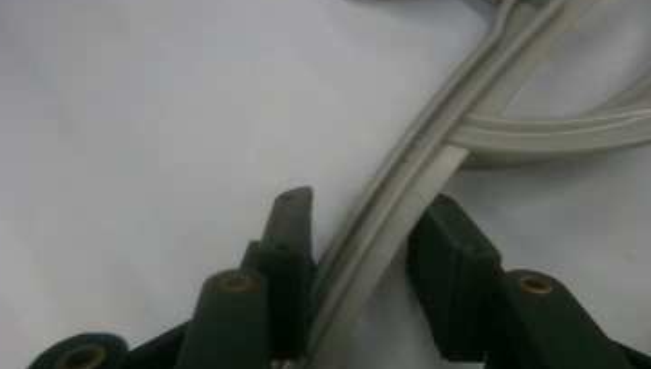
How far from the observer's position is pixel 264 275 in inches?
2.67

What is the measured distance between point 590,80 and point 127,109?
0.152m

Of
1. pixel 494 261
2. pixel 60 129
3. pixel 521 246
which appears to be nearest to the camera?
pixel 494 261

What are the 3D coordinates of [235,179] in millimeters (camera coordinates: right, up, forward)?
(-29, 1, 127)

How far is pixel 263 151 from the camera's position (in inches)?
5.05

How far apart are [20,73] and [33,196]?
51mm

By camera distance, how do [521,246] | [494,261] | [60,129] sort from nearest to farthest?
[494,261] → [521,246] → [60,129]

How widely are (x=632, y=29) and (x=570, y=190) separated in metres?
0.056

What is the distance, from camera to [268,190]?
0.125 m

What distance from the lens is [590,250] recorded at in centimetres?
10.7

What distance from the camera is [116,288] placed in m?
0.124

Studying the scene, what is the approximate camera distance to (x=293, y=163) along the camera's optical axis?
126mm

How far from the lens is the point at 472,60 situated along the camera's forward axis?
3.52 inches

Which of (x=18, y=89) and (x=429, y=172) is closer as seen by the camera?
(x=429, y=172)

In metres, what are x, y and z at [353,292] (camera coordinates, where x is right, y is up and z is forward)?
(0.006, -0.022, 0.078)

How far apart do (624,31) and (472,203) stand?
7.9 centimetres

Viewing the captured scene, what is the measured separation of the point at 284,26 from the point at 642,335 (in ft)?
0.454

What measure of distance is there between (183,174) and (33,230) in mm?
56

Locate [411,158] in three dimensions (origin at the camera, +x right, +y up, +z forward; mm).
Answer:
(18, 6, 84)

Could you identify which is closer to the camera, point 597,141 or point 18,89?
point 597,141

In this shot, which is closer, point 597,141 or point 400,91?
point 597,141

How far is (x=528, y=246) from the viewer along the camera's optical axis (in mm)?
110

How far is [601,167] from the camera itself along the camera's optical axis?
112mm
